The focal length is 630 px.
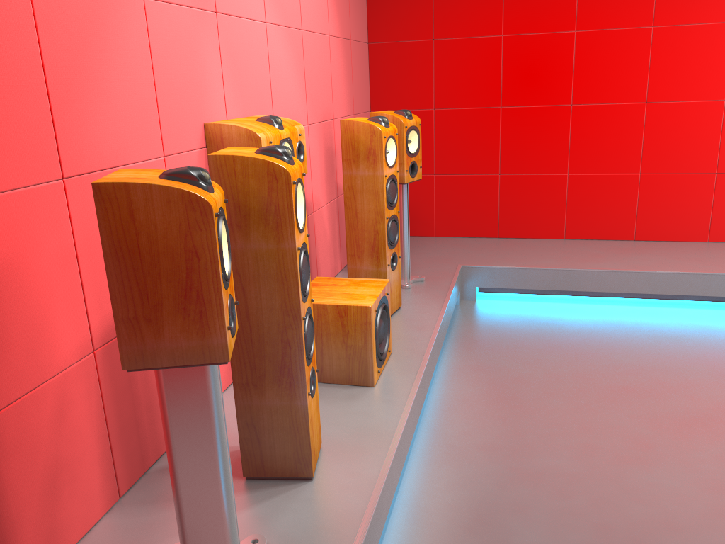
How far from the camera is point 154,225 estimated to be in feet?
4.16

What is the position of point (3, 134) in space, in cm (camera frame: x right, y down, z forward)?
(-84, -32, 148)

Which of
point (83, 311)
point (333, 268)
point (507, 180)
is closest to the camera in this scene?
point (83, 311)

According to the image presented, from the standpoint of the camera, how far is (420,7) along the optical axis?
4602 millimetres

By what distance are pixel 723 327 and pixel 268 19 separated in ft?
10.1

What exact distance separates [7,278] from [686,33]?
440cm

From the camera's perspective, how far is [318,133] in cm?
370

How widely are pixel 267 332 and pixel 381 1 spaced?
3565mm

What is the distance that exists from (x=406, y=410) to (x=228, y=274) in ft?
3.98

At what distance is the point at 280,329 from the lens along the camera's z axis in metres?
1.87

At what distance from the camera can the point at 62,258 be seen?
1.68 meters

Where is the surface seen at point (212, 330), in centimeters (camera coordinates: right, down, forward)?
(-32, 12, 134)

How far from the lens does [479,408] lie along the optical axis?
291 centimetres

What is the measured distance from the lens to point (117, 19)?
6.13 ft

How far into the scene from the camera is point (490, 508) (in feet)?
7.32

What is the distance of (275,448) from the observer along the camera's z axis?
6.52ft

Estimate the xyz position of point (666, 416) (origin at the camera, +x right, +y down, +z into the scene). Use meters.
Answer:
(1.34, 0.64, 2.77)

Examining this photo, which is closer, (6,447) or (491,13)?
(6,447)

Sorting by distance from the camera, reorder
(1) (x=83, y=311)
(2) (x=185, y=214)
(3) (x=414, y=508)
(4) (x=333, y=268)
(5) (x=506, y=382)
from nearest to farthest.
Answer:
1. (2) (x=185, y=214)
2. (1) (x=83, y=311)
3. (3) (x=414, y=508)
4. (5) (x=506, y=382)
5. (4) (x=333, y=268)

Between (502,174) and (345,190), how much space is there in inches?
77.8

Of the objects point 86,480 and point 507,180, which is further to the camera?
point 507,180

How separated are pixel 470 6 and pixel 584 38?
0.83 m

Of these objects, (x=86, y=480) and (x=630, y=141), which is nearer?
(x=86, y=480)
